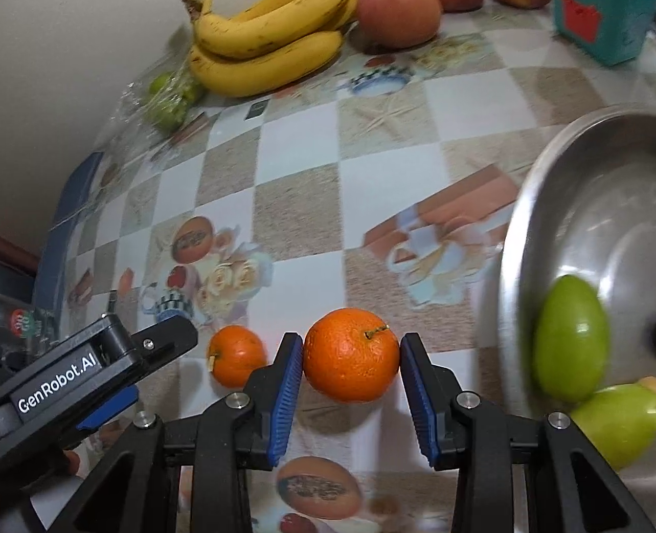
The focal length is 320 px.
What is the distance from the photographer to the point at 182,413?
196 mm

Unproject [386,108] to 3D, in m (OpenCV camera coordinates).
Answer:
(0.039, -0.111, 0.197)

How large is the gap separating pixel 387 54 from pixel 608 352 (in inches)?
10.30

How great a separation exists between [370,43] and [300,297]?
9.26 inches

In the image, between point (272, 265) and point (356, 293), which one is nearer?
point (356, 293)

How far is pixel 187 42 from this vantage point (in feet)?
1.041

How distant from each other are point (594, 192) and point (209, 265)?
25.7cm

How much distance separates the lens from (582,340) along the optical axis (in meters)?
0.089

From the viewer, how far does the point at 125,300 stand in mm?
263

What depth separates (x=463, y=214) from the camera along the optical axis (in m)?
0.156

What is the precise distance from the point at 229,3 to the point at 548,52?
352mm

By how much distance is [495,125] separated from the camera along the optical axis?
0.528 feet

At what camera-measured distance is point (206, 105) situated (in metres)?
0.312

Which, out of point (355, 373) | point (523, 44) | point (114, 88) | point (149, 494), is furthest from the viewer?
point (114, 88)

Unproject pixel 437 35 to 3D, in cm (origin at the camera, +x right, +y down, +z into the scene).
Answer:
(9.2, -20.2, 20.6)

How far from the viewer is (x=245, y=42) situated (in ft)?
0.720

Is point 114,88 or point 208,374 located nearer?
point 208,374

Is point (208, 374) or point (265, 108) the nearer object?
point (208, 374)

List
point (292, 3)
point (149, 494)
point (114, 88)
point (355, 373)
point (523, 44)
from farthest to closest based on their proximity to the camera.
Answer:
point (114, 88) > point (292, 3) > point (523, 44) > point (355, 373) > point (149, 494)

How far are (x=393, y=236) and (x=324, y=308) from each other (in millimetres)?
55

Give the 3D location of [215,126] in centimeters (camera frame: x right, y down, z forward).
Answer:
(-11.5, -13.9, 27.8)

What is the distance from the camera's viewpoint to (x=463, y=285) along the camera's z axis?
0.146 meters
